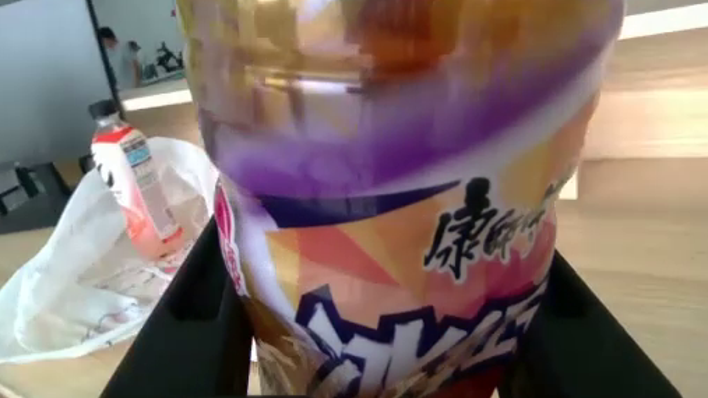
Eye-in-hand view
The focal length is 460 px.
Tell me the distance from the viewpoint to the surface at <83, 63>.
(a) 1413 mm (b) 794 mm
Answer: (b) 794 mm
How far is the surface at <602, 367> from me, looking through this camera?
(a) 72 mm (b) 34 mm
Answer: (a) 72 mm
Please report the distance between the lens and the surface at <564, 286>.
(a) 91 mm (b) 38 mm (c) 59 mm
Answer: (a) 91 mm
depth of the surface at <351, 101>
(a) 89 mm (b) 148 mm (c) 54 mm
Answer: (c) 54 mm
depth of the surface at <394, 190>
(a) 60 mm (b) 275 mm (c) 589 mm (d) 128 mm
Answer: (a) 60 mm
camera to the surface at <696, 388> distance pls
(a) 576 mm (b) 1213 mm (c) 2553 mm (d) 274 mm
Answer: (d) 274 mm
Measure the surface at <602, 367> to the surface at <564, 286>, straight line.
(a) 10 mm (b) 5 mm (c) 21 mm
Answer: (c) 21 mm
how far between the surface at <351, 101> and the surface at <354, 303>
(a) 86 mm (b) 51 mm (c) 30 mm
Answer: (c) 30 mm
